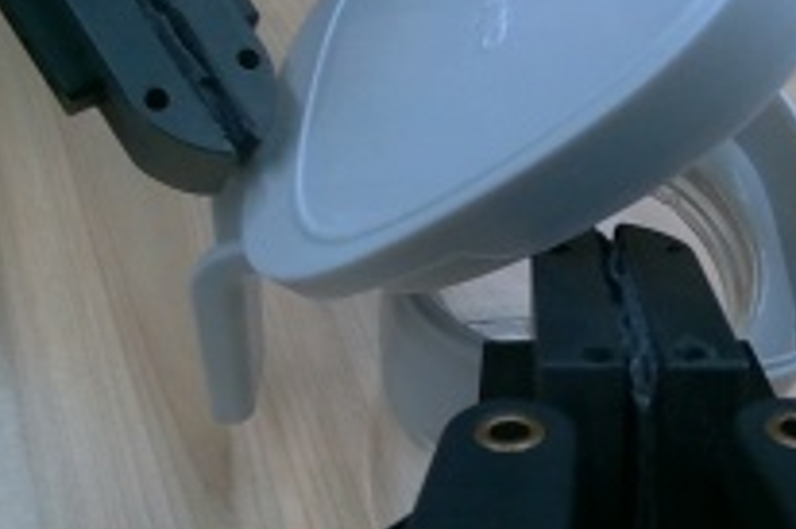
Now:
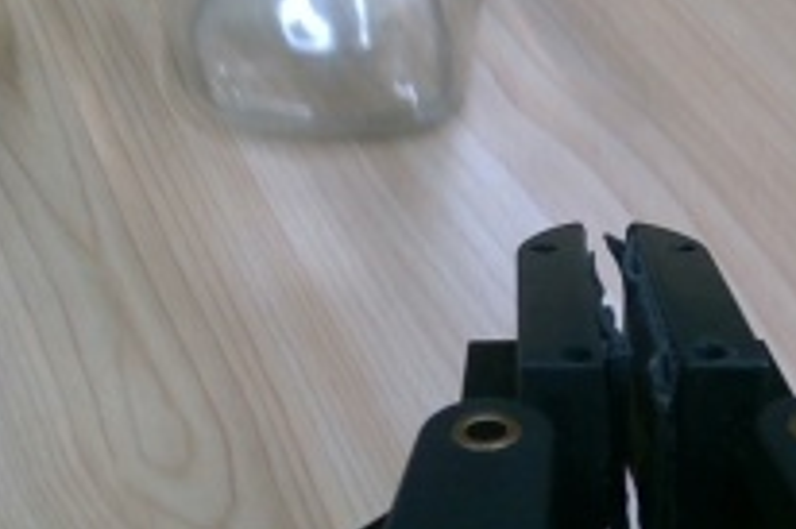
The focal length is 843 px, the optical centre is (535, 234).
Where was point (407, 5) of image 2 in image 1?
hidden
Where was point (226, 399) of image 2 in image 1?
out of view
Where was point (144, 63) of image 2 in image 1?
[352, 478]
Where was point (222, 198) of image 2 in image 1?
out of view
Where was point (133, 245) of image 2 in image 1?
out of view
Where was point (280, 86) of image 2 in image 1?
hidden
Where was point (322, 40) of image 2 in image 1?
hidden
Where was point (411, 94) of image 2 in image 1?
hidden
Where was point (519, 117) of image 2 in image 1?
out of view
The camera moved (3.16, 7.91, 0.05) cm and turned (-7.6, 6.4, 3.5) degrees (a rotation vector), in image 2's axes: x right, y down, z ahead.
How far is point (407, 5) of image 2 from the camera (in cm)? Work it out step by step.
Same point in image 1: hidden, so can't triangulate
Depth by eye ≈ 23.2 cm
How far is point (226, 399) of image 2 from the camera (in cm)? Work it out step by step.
Same point in image 1: out of view, so can't triangulate
Depth by eye ≈ 17.1 cm
